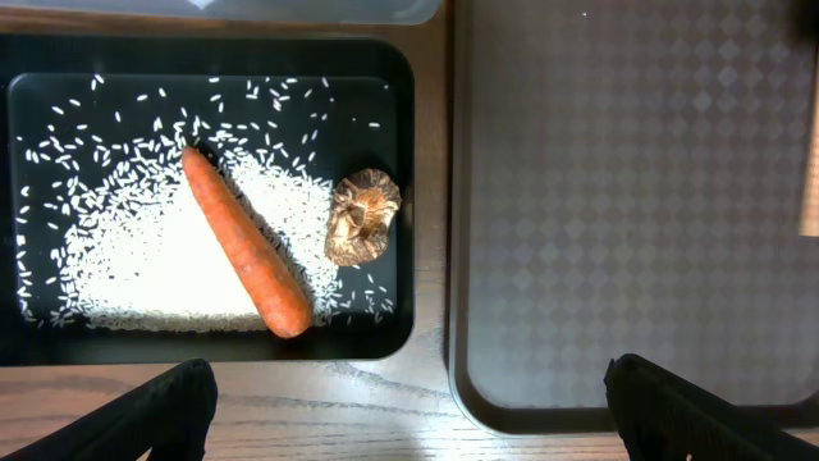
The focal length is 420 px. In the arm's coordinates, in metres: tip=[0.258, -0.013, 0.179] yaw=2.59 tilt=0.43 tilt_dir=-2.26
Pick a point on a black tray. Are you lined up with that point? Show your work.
Black tray: pixel (41, 58)
Where the gripper would land: (393, 273)
Gap right in the picture ≈ -0.217 m
Gap up in the picture ≈ 0.133 m
Picture right, in the arm's axes = (cos(yaw), sin(yaw)) = (cos(2.59), sin(2.59)) = (-0.852, 0.524)
Picture up, in the arm's axes = (-sin(yaw), cos(yaw)) = (-0.524, -0.852)
Move = gap right * picture right + gap up * picture up = -0.217 * (-0.852, 0.524) + 0.133 * (-0.524, -0.852) = (0.115, -0.227) m
Goal = tip + move = (0.258, -0.013) + (0.115, -0.227) = (0.373, -0.240) m
Length of the move = sqrt(0.115^2 + (-0.227)^2) = 0.254 m
Lined up (within 0.02 m)? 0.254 >= 0.02, so no
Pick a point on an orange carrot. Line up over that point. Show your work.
Orange carrot: pixel (262, 273)
Where the gripper would land: (393, 273)
Gap right in the picture ≈ -0.080 m
Gap up in the picture ≈ 0.004 m
Picture right, in the arm's axes = (cos(yaw), sin(yaw)) = (cos(2.59), sin(2.59)) = (-0.852, 0.524)
Picture up, in the arm's axes = (-sin(yaw), cos(yaw)) = (-0.524, -0.852)
Move = gap right * picture right + gap up * picture up = -0.080 * (-0.852, 0.524) + 0.004 * (-0.524, -0.852) = (0.066, -0.045) m
Goal = tip + move = (0.258, -0.013) + (0.066, -0.045) = (0.324, -0.058) m
Length of the move = sqrt(0.066^2 + (-0.045)^2) = 0.080 m
Lined up before the move (within 0.02 m)? 0.080 >= 0.02, so no
